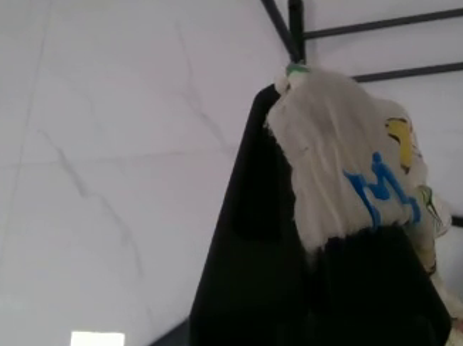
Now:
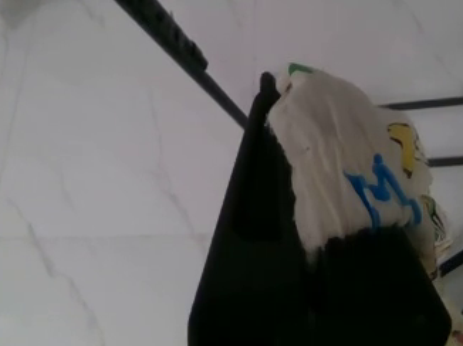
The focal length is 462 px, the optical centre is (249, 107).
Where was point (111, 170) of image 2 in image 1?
[141, 95]
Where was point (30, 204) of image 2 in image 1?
[60, 132]
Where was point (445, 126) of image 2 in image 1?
out of view
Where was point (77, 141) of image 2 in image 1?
[106, 70]
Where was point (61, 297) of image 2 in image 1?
[95, 214]
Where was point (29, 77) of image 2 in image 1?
[55, 15]
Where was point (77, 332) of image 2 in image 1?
[111, 246]
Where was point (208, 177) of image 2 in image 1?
[238, 95]
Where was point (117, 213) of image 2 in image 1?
[148, 134]
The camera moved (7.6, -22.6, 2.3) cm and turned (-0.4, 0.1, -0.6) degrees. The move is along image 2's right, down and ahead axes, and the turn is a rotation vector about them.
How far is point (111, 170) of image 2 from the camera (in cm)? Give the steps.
Same point in image 1: (141, 95)
Lens distortion: small
With the camera's turn undone = (141, 95) rotated by (0.4, -0.1, 0.6) degrees = (140, 91)
Shift in y = 91 - 170 = -79 px
Pixels from centre = 91 - 107 = -16 px
Depth = (focal length · move down - pixels from centre · move ahead) / shift = (462 · (-22.6) - (-16) · 2.3) / (-79) = (-10441.2 - (-36.8)) / (-79) = -10404.4 / (-79) = 131.7 cm
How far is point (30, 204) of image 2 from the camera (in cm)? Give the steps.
Same point in image 1: (60, 132)
Lens distortion: small
With the camera's turn undone = (60, 132) rotated by (0.4, -0.1, 0.6) degrees = (59, 127)
Shift in y = 127 - 204 = -77 px
Pixels from centre = 127 - 107 = 20 px
Depth = (focal length · move down - pixels from centre · move ahead) / shift = (462 · (-22.6) - 20 · 2.3) / (-77) = (-10441.2 - 46) / (-77) = -10487.2 / (-77) = 136.2 cm
